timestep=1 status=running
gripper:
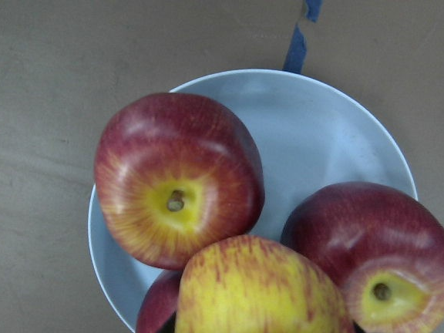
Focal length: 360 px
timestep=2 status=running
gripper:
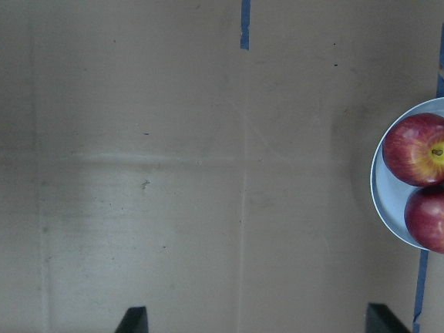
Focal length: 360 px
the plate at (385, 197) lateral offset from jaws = right: 6.9 inches
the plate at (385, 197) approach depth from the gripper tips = 10.8 inches
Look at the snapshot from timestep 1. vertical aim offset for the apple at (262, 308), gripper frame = up: 1.1 inches
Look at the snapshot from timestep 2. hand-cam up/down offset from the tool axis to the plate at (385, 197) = up: 0.6 inches
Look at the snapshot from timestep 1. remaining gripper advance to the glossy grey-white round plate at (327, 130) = 1.6 inches
